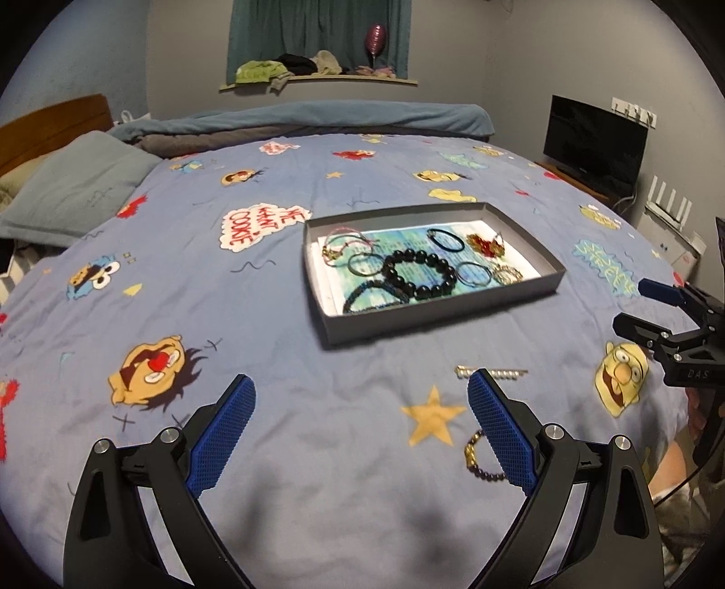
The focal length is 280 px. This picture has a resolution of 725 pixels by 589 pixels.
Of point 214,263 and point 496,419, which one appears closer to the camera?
point 496,419

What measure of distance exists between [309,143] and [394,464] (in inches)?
39.41

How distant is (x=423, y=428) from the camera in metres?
0.186

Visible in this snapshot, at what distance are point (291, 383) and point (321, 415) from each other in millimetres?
37

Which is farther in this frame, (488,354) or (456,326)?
(456,326)

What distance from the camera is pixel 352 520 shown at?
0.448ft

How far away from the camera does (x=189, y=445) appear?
0.203ft

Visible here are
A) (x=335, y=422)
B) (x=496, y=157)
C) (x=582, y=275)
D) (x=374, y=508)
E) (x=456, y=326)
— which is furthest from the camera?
(x=496, y=157)

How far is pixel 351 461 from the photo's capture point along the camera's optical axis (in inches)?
6.55

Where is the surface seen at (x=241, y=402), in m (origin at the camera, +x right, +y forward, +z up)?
(-0.046, 0.095, -0.040)

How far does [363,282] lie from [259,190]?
0.377 m

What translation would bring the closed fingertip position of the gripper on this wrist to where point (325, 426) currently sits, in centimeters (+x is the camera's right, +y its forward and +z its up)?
(-2.6, 5.4, -5.6)

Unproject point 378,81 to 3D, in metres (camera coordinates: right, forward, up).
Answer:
(0.131, 1.784, 1.793)

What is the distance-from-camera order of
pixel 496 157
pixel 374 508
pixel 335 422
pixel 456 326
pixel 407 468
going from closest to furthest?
1. pixel 374 508
2. pixel 407 468
3. pixel 335 422
4. pixel 456 326
5. pixel 496 157

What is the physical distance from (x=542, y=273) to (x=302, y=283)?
308mm

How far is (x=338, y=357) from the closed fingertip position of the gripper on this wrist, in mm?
107

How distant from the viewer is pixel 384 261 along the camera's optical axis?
326 mm

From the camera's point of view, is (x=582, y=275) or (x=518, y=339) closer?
(x=518, y=339)

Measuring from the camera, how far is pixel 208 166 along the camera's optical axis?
695mm

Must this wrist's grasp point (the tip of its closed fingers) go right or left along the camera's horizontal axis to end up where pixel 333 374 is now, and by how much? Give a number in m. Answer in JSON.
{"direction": "left", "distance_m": 0.023}

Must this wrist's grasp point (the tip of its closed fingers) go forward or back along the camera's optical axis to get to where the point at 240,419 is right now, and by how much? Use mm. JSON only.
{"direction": "back", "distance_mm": 39}

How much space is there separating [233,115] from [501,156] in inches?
43.77

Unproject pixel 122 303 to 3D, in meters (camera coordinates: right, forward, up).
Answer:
(-0.314, 0.264, -0.005)

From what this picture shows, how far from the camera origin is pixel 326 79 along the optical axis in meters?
1.695

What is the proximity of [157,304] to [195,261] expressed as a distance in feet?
0.289

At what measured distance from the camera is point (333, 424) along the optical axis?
186 mm

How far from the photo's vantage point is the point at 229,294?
11.40 inches
